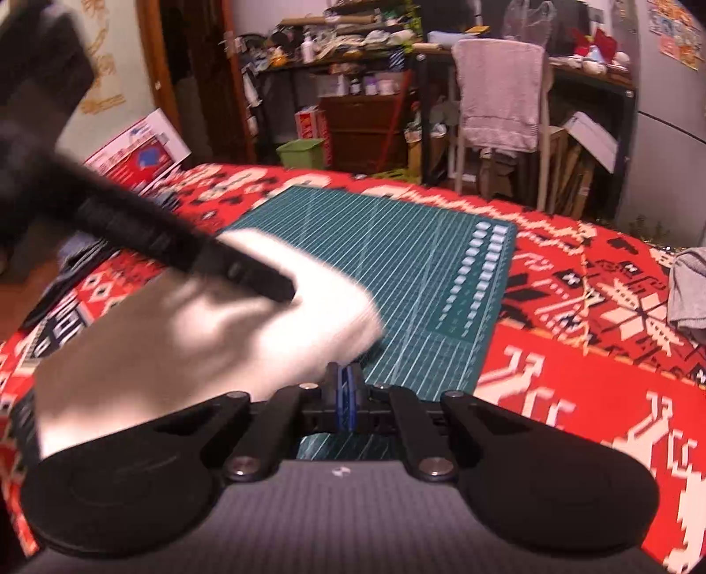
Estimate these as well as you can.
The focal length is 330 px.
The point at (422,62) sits 1138 millimetres from the camera.
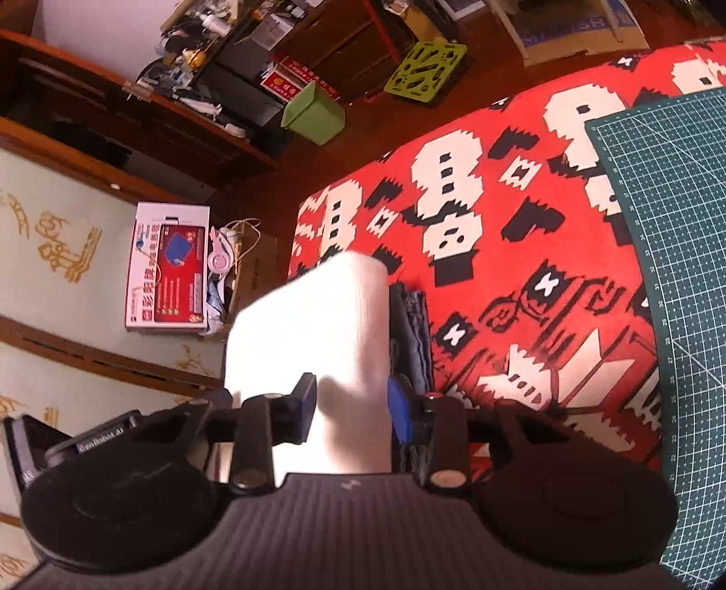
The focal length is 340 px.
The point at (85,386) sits 943 millimetres from the camera.
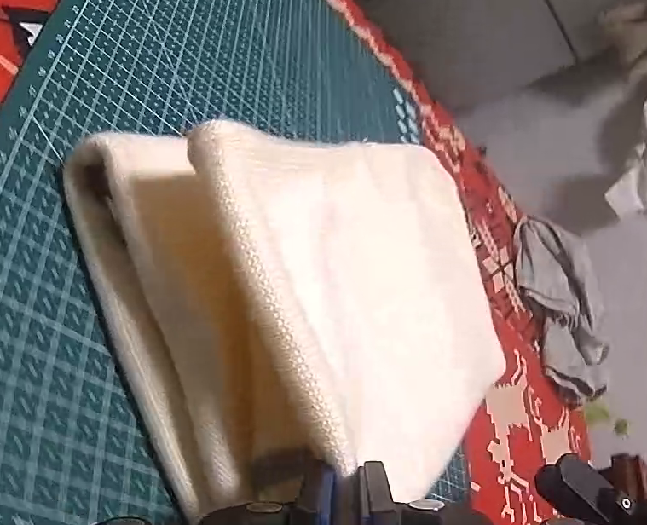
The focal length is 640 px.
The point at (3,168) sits 167 millimetres from the camera.
